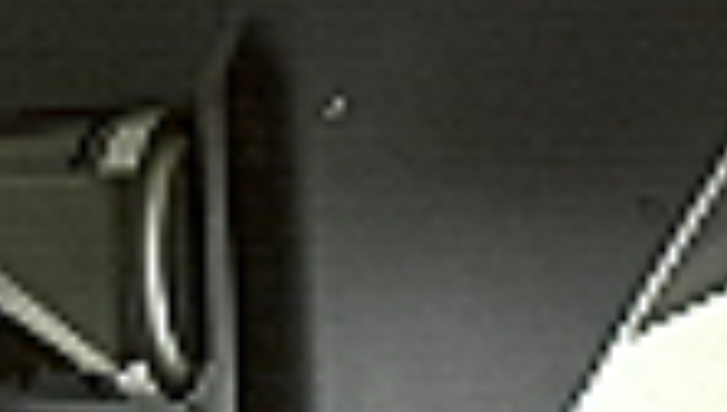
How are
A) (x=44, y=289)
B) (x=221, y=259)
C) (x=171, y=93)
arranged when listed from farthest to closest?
(x=171, y=93), (x=221, y=259), (x=44, y=289)

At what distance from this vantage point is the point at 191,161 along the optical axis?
0.368 metres

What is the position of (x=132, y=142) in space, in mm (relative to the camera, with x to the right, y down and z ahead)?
(-91, -25, 341)

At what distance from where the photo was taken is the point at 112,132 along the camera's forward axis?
13.66 inches

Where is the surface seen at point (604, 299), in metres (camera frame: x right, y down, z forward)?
(0.097, 0.038, 0.395)

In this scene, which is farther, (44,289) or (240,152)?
(240,152)

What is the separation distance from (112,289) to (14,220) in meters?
0.057

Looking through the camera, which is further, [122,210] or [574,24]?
[574,24]

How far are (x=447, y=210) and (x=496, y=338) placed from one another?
0.057 m

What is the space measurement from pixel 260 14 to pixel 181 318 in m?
0.150

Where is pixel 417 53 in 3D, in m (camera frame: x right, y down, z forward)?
(0.024, -0.070, 0.408)

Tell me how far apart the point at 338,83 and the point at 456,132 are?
2.24 inches

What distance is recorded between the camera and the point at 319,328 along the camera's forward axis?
0.400m

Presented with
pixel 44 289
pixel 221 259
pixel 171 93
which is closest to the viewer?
pixel 44 289

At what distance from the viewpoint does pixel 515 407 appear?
15.56 inches

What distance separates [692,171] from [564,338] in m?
0.087

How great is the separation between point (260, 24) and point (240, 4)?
0.046 feet

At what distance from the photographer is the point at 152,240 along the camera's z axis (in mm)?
337

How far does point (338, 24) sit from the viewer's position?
0.410 meters

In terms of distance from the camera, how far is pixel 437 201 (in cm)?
40.3

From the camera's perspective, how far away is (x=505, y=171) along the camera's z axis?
1.322 feet

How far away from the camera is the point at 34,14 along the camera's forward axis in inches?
18.69
